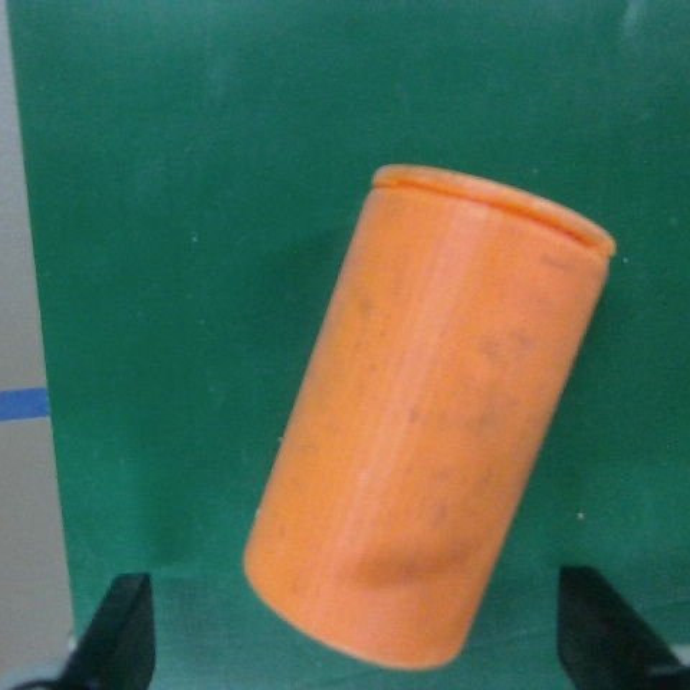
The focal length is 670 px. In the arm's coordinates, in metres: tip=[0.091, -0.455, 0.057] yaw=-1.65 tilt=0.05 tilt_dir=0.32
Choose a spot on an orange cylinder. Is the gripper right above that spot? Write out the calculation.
Orange cylinder: pixel (469, 283)
Spot straight below the gripper: (351, 585)
Offset right in the picture ≈ 0.019 m
Offset up in the picture ≈ 0.071 m
Picture right, in the arm's axes = (cos(yaw), sin(yaw)) = (cos(-1.65), sin(-1.65)) = (-0.079, -0.997)
Picture up, in the arm's axes = (-sin(yaw), cos(yaw)) = (0.997, -0.079)
Move = offset right · picture right + offset up · picture up = 0.019 · (-0.079, -0.997) + 0.071 · (0.997, -0.079) = (0.069, -0.025) m
Goal = tip + move = (0.091, -0.455) + (0.069, -0.025) = (0.160, -0.480) m
Distance to move = √(0.069² + (-0.025)²) = 0.073 m
Lined up (within 0.02 m)? 0.073 ≥ 0.02, so no
